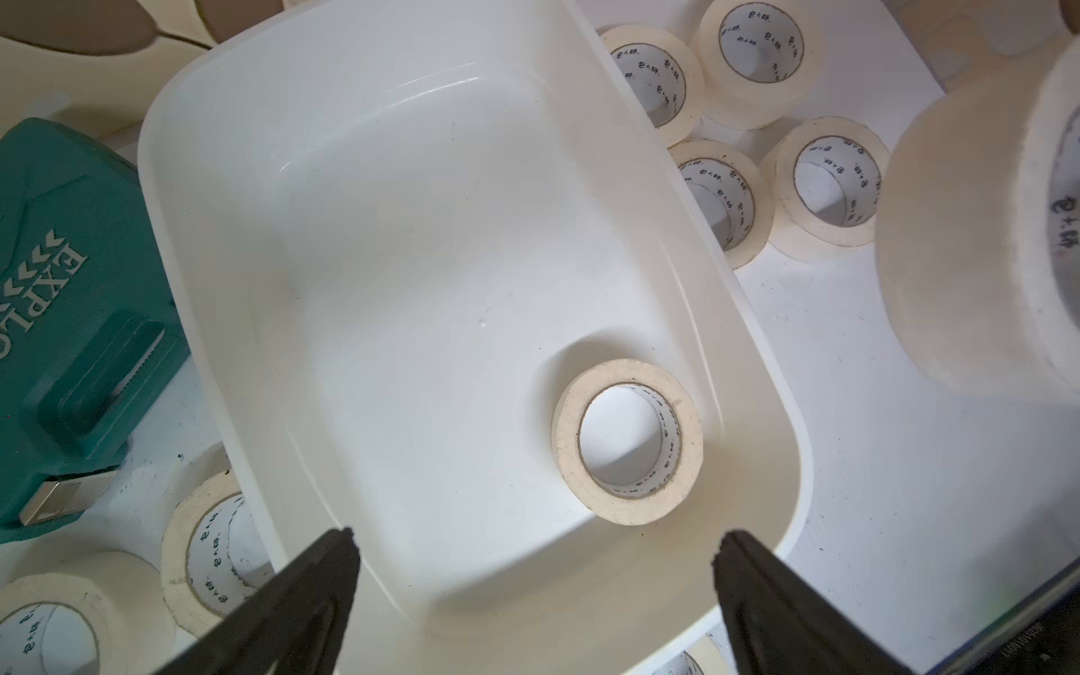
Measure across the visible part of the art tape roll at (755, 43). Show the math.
True size ~ 11.4 cm
Opposite edges: (701, 64), (822, 64)
Size in pixels = 822 - 701 = 121 px
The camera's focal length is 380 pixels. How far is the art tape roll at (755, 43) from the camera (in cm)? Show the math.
Distance = focal length * true size / size in pixels = 380 * 11.4 / 121 = 35.8 cm
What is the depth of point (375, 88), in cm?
33.8
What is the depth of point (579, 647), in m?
0.244
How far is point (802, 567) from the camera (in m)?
0.313
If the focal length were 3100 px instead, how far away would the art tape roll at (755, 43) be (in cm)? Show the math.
Distance = focal length * true size / size in pixels = 3100 * 11.4 / 121 = 292.1 cm
